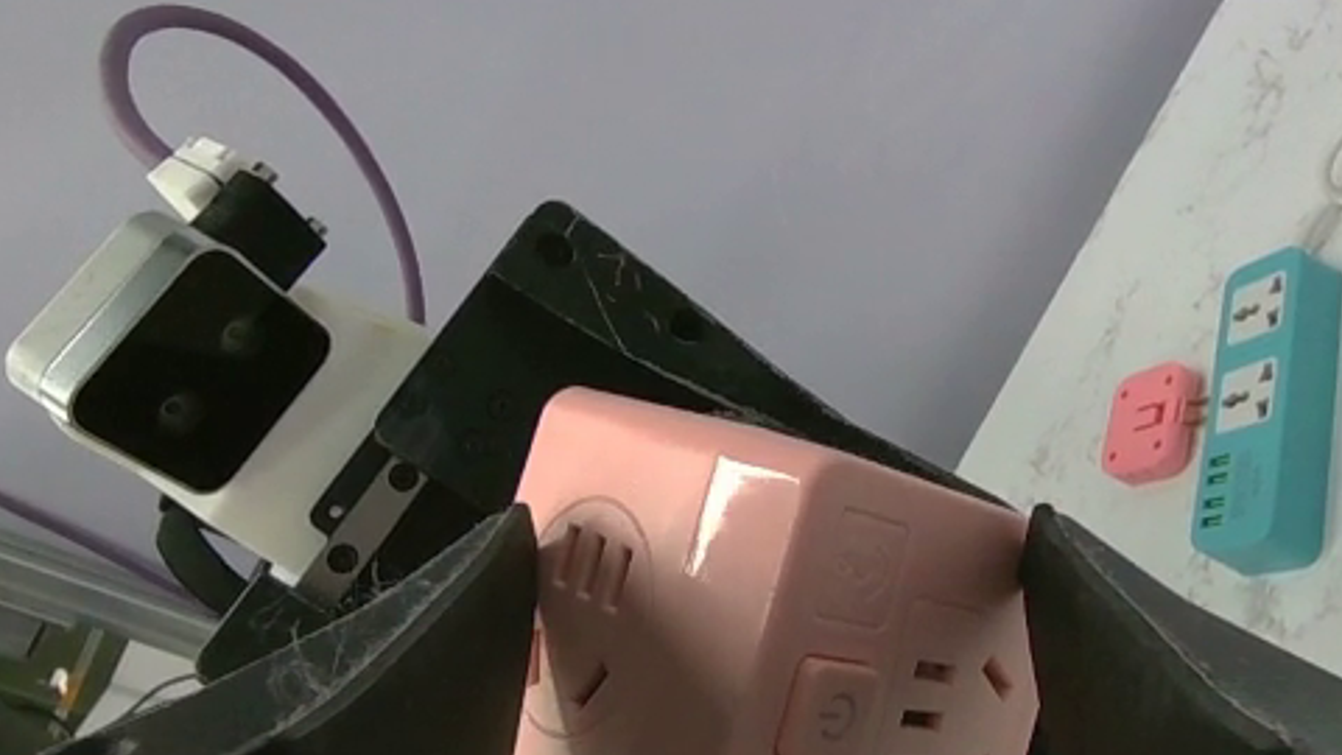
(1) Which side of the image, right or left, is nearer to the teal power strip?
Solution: right
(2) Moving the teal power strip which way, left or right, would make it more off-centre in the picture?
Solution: right
